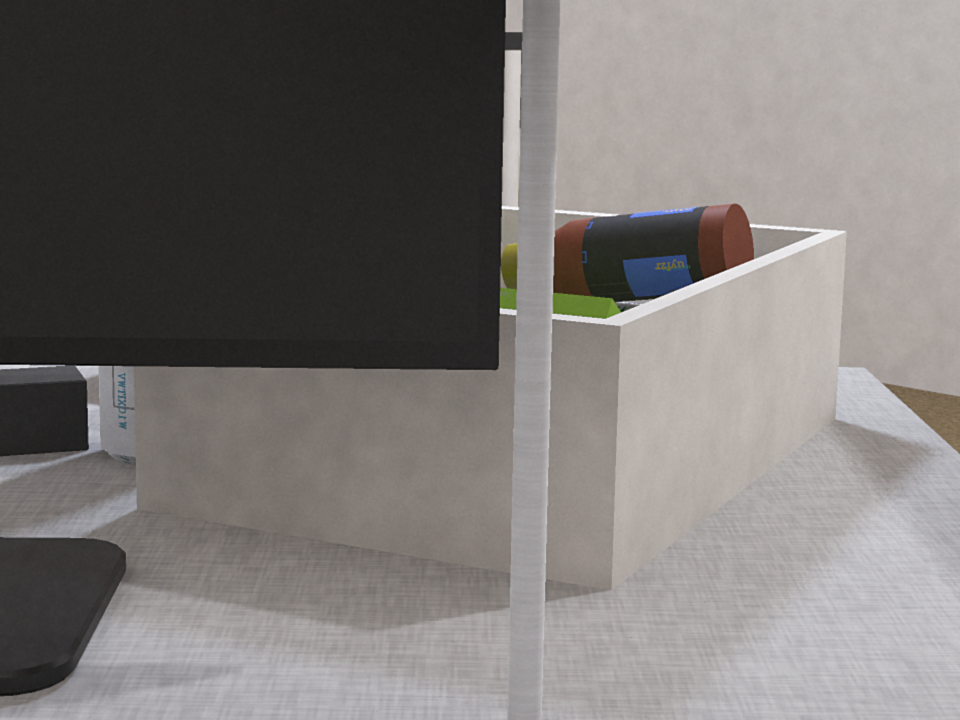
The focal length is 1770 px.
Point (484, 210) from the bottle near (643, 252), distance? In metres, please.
0.332m
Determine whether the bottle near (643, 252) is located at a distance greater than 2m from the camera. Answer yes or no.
no
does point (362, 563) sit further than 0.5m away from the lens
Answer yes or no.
yes
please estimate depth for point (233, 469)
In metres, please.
0.869m
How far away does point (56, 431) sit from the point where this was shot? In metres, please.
1.005m
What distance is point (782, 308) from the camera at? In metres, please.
0.989m
